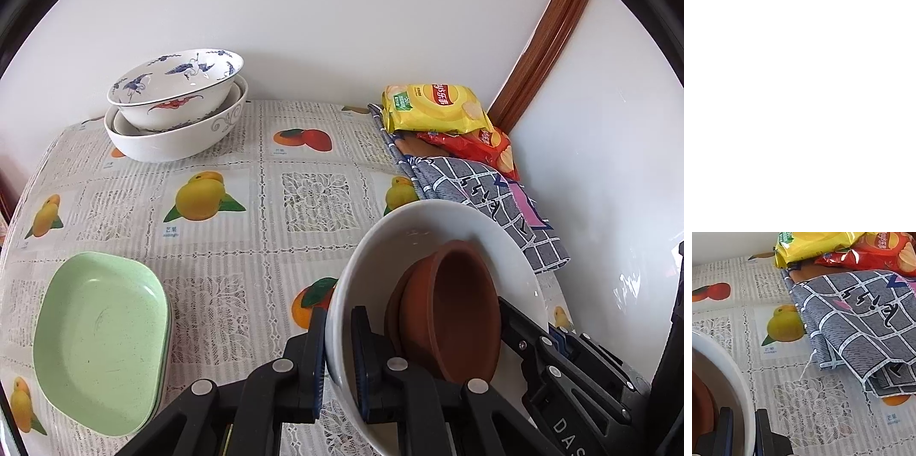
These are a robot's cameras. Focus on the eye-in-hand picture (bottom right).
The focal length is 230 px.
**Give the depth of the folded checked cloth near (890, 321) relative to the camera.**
About 29.9 centimeters

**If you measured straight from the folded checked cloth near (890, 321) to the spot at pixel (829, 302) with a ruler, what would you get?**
About 9.1 centimeters

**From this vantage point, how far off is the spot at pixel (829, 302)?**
About 28.0 centimeters

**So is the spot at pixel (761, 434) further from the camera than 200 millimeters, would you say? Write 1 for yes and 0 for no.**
0

